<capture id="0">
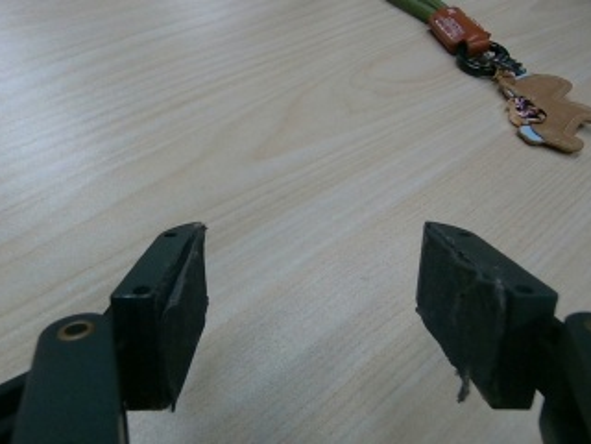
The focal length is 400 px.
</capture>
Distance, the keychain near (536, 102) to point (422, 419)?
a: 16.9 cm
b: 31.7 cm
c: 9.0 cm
a
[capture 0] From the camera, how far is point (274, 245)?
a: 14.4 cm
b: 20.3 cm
a
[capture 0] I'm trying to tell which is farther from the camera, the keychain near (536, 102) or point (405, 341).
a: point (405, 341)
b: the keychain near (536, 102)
b
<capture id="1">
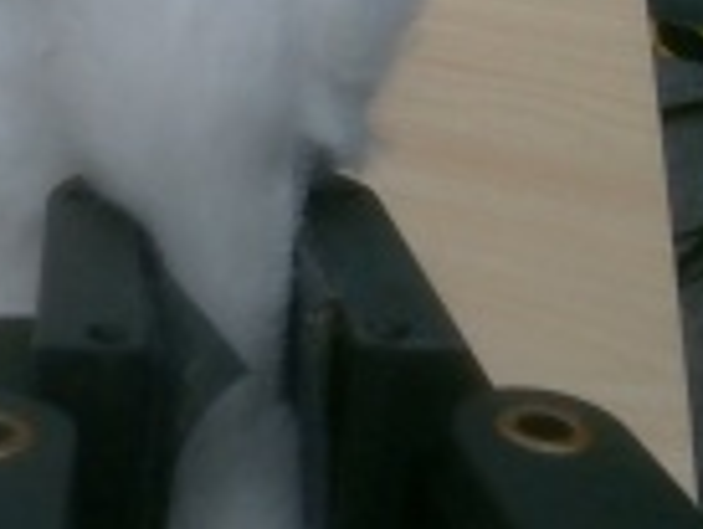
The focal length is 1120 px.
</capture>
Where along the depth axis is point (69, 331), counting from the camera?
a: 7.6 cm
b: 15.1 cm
a
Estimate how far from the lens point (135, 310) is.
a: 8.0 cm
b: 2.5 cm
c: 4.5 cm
a
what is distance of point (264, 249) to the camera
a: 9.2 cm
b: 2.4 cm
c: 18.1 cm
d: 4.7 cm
a
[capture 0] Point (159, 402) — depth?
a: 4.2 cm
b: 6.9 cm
b
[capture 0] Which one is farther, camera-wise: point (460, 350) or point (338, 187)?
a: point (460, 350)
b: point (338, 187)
b
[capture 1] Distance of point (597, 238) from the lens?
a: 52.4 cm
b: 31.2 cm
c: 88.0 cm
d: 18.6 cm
b
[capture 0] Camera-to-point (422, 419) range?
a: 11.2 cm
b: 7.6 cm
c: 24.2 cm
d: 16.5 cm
a
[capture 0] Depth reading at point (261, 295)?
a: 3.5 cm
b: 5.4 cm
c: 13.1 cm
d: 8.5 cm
c
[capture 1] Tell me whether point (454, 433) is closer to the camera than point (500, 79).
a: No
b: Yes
b
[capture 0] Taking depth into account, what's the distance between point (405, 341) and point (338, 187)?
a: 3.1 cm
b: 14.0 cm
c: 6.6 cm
c
